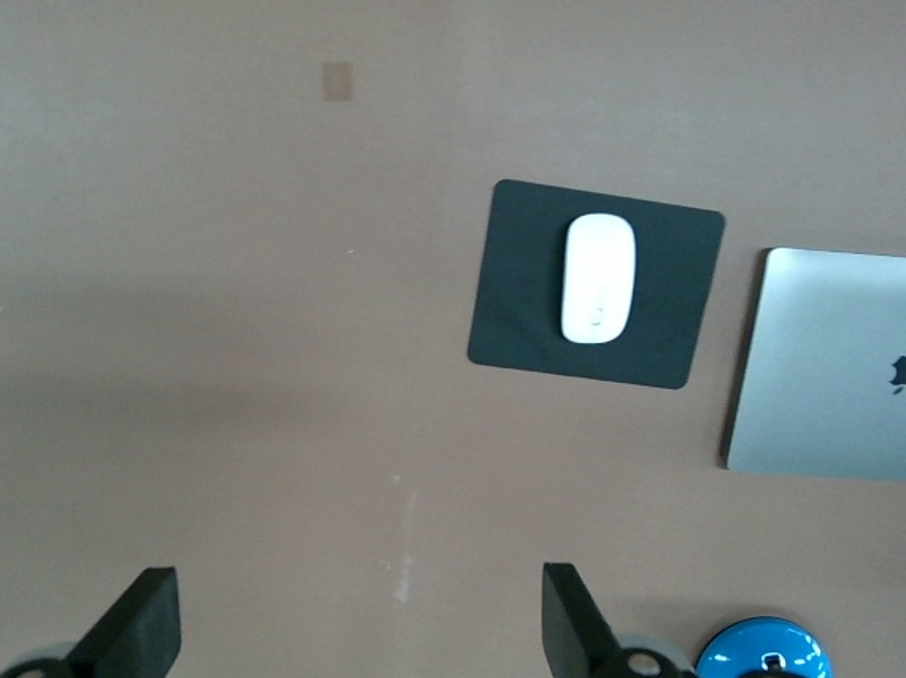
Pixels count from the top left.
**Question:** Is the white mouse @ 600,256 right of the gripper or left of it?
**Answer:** right

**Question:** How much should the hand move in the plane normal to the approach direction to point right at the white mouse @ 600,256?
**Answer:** right: 0.176 m, up: 0.104 m

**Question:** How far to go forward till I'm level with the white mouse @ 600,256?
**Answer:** 0.365 m

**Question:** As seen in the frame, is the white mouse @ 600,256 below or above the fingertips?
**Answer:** above

